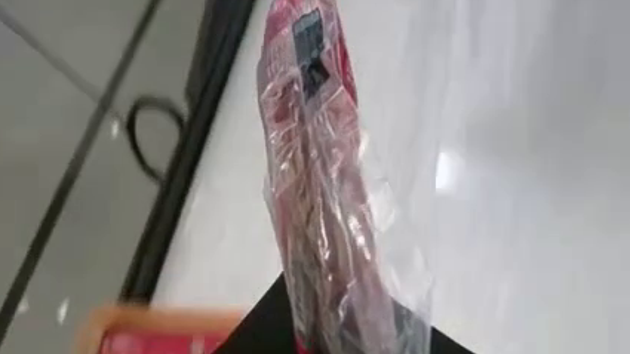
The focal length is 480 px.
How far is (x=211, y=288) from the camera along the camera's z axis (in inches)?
15.62

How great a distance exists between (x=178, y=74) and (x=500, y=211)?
184.3cm

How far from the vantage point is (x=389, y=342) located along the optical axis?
0.226 ft

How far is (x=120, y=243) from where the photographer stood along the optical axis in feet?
5.264

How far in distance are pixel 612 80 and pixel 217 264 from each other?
1.172 feet

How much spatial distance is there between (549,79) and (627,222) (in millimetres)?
141

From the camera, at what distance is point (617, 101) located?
395 millimetres

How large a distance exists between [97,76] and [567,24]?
2.132 metres

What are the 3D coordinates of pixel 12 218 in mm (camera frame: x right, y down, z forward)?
(-1207, 163, 1813)

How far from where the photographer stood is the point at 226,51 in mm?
536

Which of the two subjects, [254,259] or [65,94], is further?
[65,94]

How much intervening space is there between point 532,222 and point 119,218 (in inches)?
61.78

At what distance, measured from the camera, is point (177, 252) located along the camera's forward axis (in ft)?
1.393

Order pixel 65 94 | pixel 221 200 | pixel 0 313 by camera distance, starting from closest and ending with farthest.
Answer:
1. pixel 221 200
2. pixel 0 313
3. pixel 65 94

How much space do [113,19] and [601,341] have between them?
100.22 inches

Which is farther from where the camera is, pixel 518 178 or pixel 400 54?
pixel 400 54

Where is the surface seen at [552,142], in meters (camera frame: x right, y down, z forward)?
(0.184, -0.026, 0.390)

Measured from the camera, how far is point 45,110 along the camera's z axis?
7.032 feet

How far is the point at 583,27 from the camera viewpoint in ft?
1.451

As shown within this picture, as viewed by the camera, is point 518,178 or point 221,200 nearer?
point 518,178

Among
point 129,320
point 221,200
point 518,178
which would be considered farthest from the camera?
point 221,200

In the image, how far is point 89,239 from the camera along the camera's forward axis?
1.650m

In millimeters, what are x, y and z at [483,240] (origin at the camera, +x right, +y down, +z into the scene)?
(124, 48, 362)
